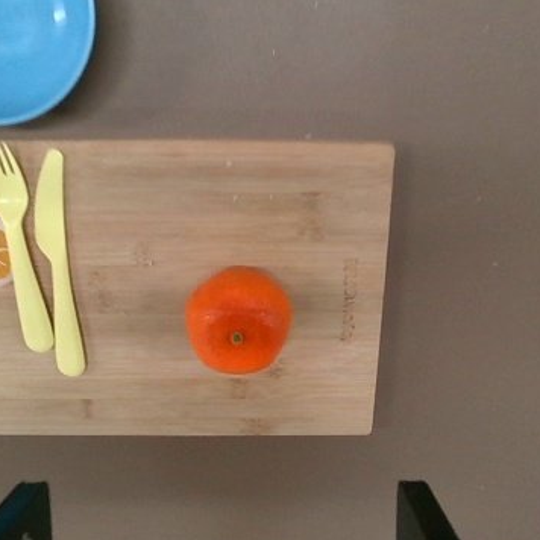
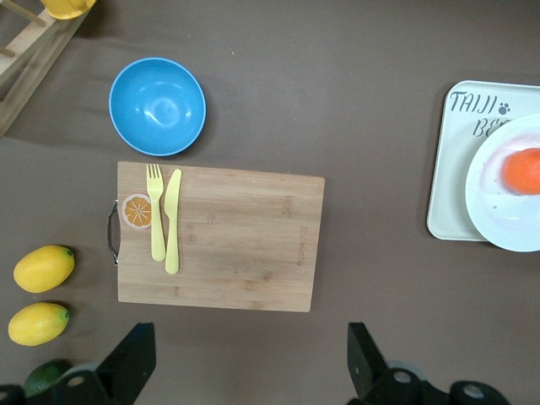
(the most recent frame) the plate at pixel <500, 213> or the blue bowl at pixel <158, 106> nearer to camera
The blue bowl.
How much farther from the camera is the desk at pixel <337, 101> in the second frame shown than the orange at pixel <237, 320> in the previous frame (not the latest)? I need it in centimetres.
13.3 cm.
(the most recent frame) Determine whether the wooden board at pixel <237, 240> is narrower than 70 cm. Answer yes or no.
Yes.
